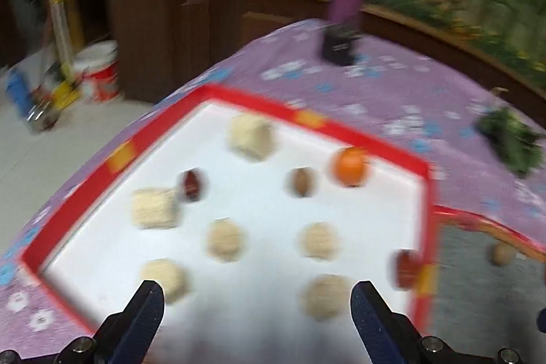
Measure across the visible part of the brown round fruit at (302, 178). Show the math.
Real size ≈ 2.3 cm
Edges: (302, 167), (302, 196)
Size in pixels = 196 − 167 = 29 px
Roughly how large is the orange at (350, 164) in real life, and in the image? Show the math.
Real size ≈ 3.4 cm
Edges: (350, 147), (350, 186)
Size in pixels = 186 − 147 = 39 px
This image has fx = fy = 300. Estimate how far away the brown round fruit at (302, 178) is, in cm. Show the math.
Depth = focal length × real size ÷ size in pixels = 300 × 2.3 ÷ 29 = 23.8 cm
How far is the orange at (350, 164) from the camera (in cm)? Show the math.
Depth = focal length × real size ÷ size in pixels = 300 × 3.4 ÷ 39 = 26.2 cm
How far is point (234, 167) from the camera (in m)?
0.26
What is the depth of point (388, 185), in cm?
26.3
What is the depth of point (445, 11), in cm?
86.6
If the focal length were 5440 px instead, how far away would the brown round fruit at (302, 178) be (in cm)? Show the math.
Depth = focal length × real size ÷ size in pixels = 5440 × 2.3 ÷ 29 = 431.4 cm
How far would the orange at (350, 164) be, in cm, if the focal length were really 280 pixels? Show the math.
Depth = focal length × real size ÷ size in pixels = 280 × 3.4 ÷ 39 = 24.4 cm
